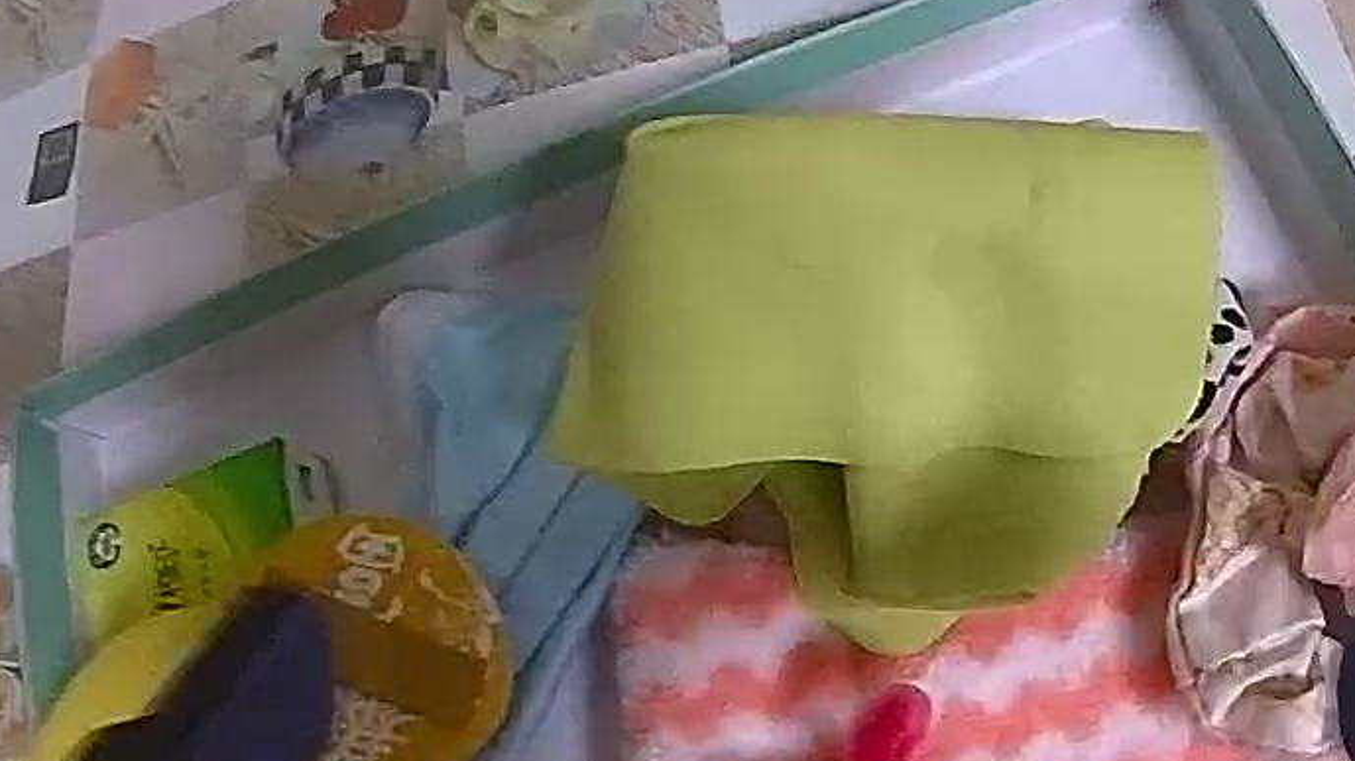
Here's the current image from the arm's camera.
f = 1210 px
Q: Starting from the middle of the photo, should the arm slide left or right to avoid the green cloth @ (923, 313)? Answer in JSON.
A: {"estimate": "left"}
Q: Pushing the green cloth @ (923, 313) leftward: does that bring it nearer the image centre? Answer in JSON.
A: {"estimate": "yes"}
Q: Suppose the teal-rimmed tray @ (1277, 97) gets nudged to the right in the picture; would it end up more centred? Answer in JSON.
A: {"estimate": "no"}
